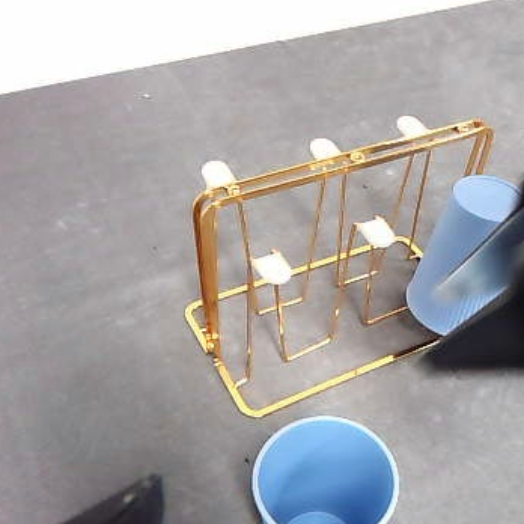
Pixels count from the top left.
How far is the fingertip position from the blue cup at (325, 475), in millimeters? Answer in JSON.

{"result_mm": 314}

